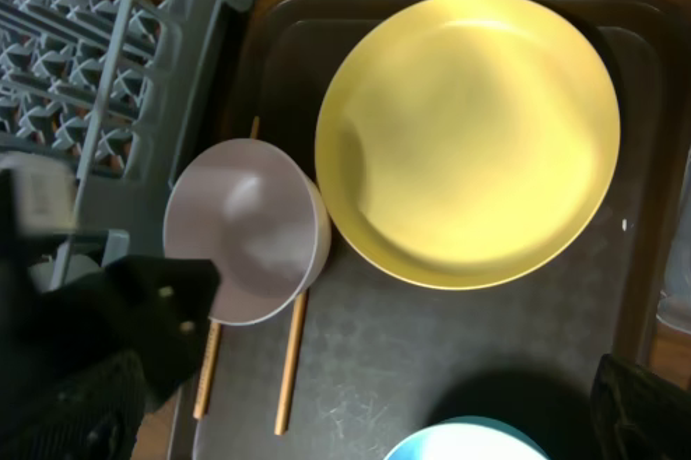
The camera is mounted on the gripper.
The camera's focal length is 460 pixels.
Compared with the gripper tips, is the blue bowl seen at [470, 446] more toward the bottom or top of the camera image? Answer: bottom
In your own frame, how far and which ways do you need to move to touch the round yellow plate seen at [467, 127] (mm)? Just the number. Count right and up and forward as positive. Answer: [+67, +6, +223]
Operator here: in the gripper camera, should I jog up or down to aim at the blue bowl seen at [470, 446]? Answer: down
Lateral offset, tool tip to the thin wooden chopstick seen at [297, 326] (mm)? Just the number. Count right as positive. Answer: -49
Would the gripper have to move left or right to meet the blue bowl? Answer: right
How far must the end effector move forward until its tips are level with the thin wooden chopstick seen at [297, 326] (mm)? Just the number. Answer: 198
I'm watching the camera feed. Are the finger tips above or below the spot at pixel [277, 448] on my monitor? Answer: above
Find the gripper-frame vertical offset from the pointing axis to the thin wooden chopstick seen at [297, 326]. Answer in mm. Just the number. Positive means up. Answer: -133
